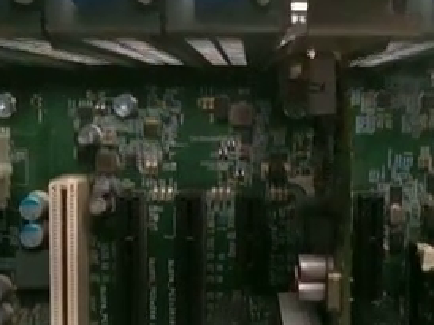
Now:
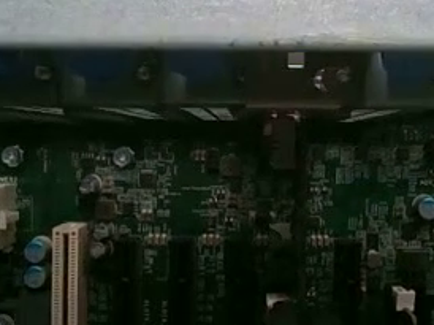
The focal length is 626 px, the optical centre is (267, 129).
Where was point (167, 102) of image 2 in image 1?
[171, 29]
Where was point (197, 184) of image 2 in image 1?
[205, 134]
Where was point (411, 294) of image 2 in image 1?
out of view
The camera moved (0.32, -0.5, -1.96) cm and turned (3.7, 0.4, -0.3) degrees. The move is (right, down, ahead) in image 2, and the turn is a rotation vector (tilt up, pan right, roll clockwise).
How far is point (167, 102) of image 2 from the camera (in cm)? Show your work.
In image 1: (171, 29)
Lens distortion: small
Corrected for the turn = (171, 29) rotated by (-3.7, -0.4, 0.3) degrees = (168, 69)
Shift in y = 69 - 102 = -33 px
Pixels from centre = 69 - 129 = -60 px
Depth = (focal length * move down - pixels from centre * move ahead) / shift = (626 * (-0.5) - (-60) * (-1.96)) / (-33) = (-313 - 117.6) / (-33) = -430.6 / (-33) = 13.0 cm
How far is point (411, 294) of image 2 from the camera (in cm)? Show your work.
In image 1: out of view, so can't triangulate
Estimated depth: about 21.7 cm
